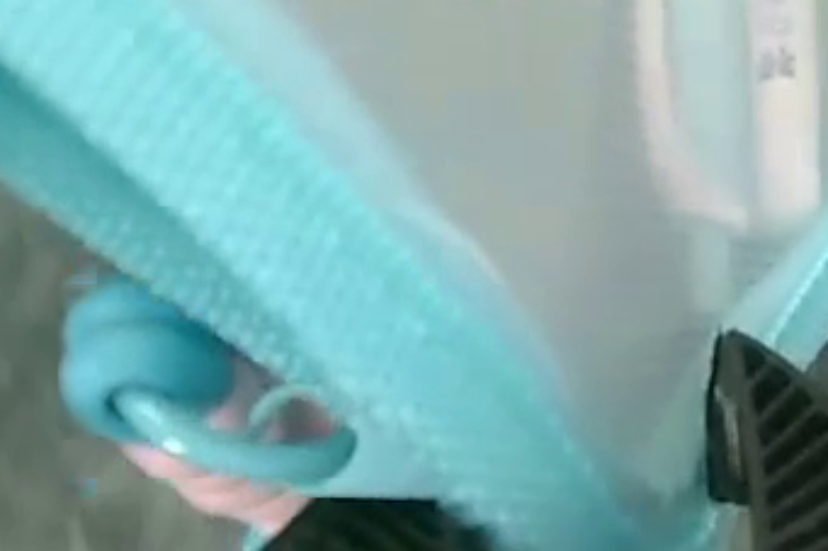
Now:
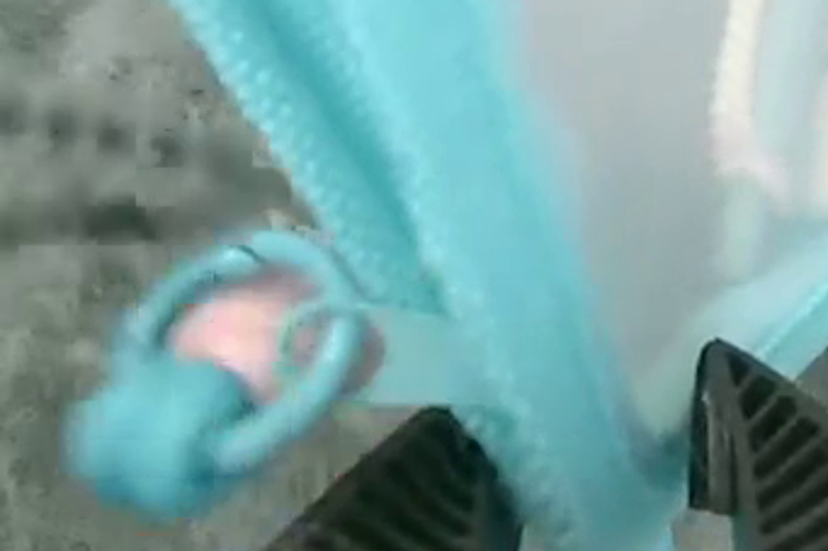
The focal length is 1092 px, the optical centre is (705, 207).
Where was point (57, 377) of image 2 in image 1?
out of view
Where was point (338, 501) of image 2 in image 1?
on the gripper
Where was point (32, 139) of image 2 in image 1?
out of view
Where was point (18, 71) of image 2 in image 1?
out of view
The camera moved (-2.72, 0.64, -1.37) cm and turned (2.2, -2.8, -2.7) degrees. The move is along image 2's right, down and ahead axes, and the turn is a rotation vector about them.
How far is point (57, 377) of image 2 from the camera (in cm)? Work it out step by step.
In image 1: out of view, so can't triangulate
Depth by eye: about 19.0 cm
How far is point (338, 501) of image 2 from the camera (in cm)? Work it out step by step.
In image 1: it moves with the camera, so can't triangulate
Depth by eye: about 9.8 cm
